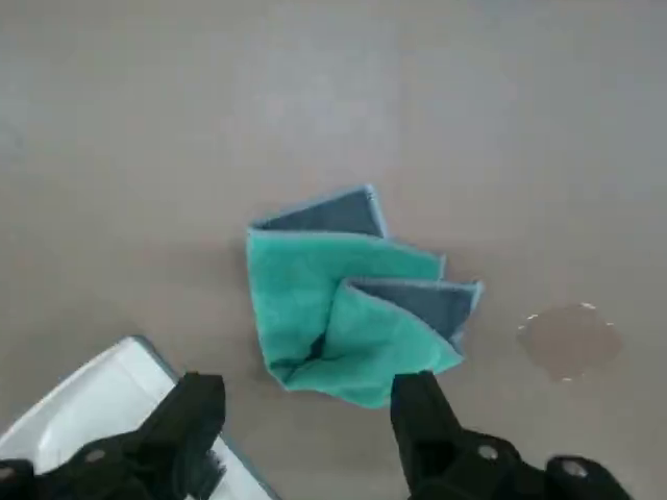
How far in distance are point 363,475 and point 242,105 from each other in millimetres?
291

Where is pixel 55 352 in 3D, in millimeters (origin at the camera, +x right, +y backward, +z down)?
(-210, -299, 74)

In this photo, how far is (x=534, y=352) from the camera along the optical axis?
0.976ft

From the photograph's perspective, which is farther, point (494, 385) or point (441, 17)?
point (494, 385)

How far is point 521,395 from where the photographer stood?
11.98 inches

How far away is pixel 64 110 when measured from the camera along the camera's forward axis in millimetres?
266

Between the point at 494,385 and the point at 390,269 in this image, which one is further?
the point at 494,385

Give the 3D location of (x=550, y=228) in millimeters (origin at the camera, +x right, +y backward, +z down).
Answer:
(150, -280, -18)

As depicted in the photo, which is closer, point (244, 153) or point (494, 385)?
point (244, 153)

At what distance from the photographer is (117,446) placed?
0.093 m

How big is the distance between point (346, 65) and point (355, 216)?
0.098 m

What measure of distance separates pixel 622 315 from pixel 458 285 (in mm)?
126

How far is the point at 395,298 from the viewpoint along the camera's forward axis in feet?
0.916

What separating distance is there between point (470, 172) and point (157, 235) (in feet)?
0.723

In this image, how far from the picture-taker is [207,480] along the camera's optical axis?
294mm

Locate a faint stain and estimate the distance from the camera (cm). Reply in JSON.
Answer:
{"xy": [569, 339], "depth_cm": 29.5}

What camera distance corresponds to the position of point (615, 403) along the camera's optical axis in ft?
1.002

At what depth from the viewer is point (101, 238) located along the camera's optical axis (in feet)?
0.926
